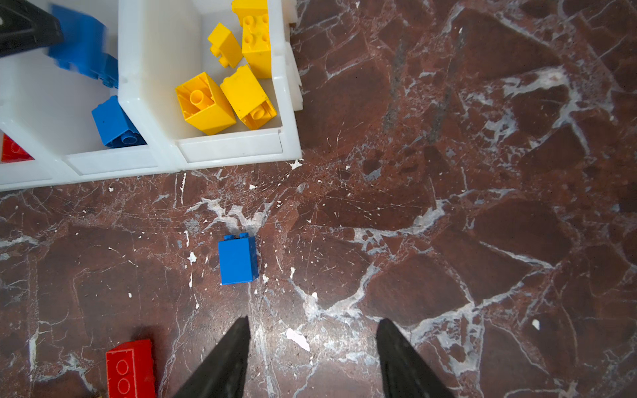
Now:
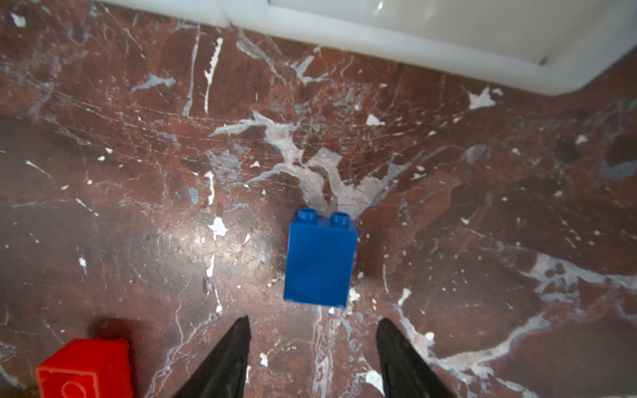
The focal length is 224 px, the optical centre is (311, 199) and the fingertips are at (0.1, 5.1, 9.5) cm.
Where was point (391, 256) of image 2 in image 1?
[278, 250]
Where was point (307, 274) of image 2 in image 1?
[230, 266]
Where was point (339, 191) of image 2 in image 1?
[245, 223]
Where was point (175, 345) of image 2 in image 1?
[176, 337]
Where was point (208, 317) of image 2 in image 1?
[192, 313]
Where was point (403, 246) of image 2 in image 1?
[283, 243]
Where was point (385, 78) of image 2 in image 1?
[252, 168]
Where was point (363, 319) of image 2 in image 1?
[274, 293]
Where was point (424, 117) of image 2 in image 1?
[273, 179]
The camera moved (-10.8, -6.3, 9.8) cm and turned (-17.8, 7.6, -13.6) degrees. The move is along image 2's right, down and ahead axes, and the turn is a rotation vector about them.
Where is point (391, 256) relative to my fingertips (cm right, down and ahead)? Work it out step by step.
Match in image 1: (278, 250)
Lens distortion: small
With the camera's turn undone = (278, 250) rotated by (17.8, -7.6, 13.6) degrees = (245, 168)
Shift in x = 245 − 391 = -146 px
Pixels from centre = 245 − 311 = -66 px
Depth = (focal length × move right − pixels from centre × move ahead) / shift = (224 × (-10.8) − (-66) × 9.8) / (-146) = (-2419.2 − (-646.8)) / (-146) = -1772.4 / (-146) = 12.1 cm
Right of the camera ≈ 4.3 cm
Down from the camera ≈ 2.9 cm
Offset = (right, down, depth) − fingertips = (4.3, 2.9, 12.1) − (0.1, 5.1, 9.5) = (4.2, -2.2, 2.6) cm
If I closed now, would that point be between the fingertips? no
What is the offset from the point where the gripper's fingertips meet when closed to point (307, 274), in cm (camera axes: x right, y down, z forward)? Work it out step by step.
Match in image 1: (230, 266)
Lens distortion: small
With the camera's turn undone = (230, 266) rotated by (17.8, -7.6, 13.6) degrees = (192, 172)
Shift in x = 192 − 307 = -115 px
Pixels from centre = 192 − 311 = -119 px
Depth = (focal length × move right − pixels from centre × move ahead) / shift = (224 × (-10.8) − (-119) × 9.8) / (-115) = (-2419.2 − (-1166.2)) / (-115) = -1253 / (-115) = 10.9 cm
Right of the camera ≈ -0.2 cm
Down from the camera ≈ 3.4 cm
Offset = (right, down, depth) − fingertips = (-0.2, 3.4, 10.9) − (0.1, 5.1, 9.5) = (-0.3, -1.7, 1.4) cm
If I closed now, would that point be between the fingertips? no
